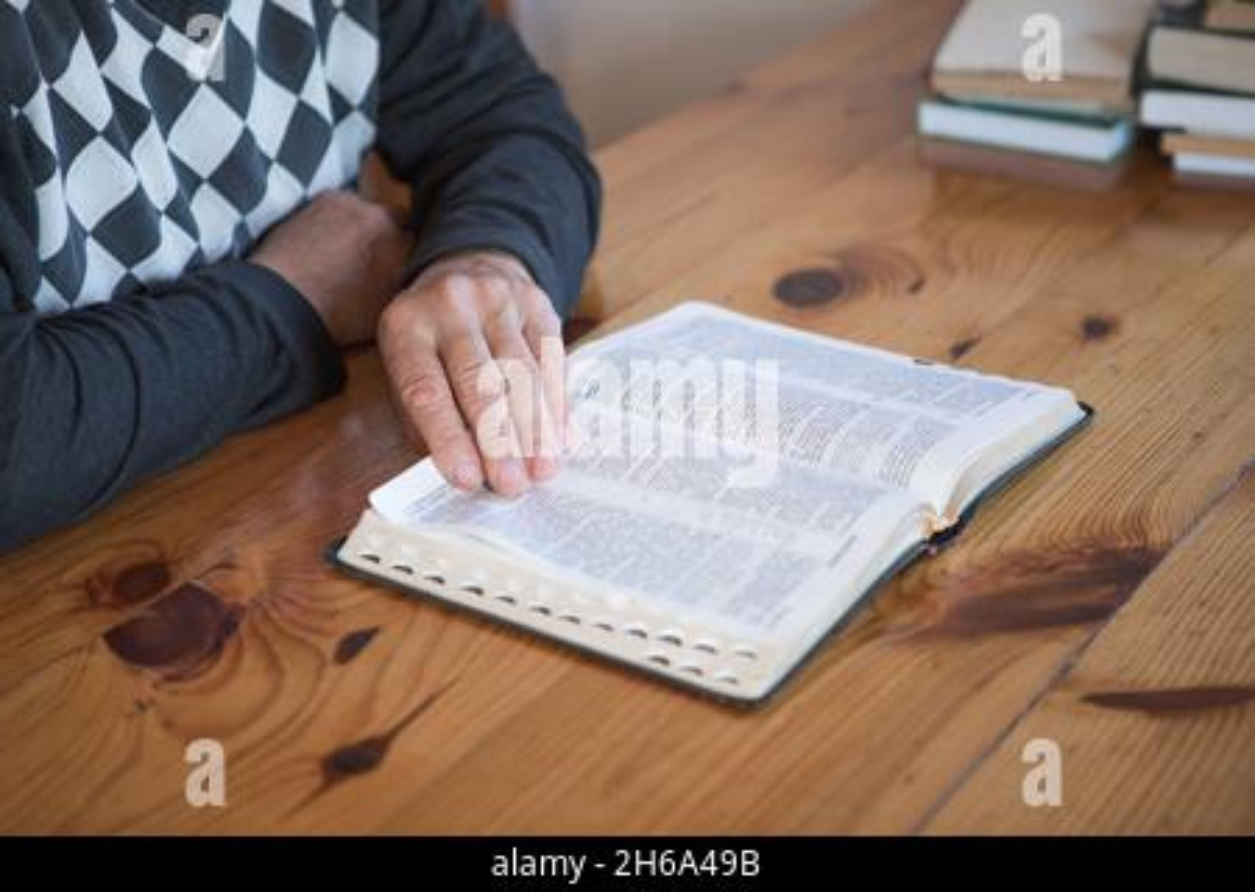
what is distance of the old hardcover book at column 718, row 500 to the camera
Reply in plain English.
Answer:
The old hardcover book at column 718, row 500 appears at a camera distance of 1093 mm.
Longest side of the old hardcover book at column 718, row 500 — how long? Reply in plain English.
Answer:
Based on the photo, the length of the old hardcover book at column 718, row 500 is estimated at 330 mm.
